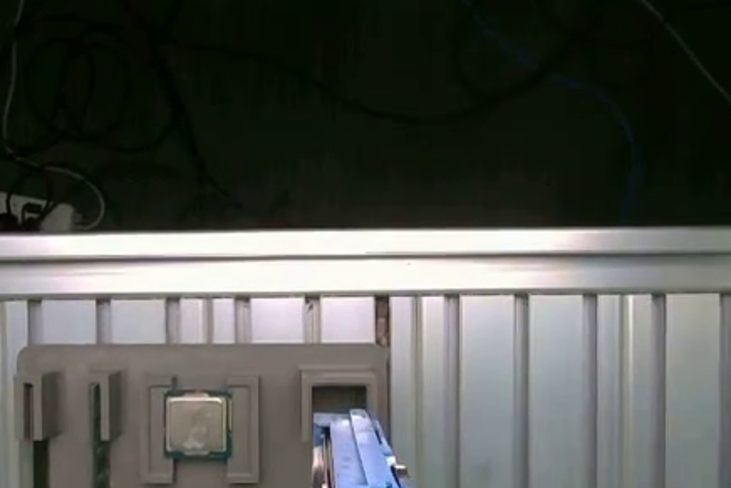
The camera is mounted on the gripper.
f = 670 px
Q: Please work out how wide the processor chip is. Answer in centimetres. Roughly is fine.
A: 3cm
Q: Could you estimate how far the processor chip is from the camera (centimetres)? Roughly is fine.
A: 36cm
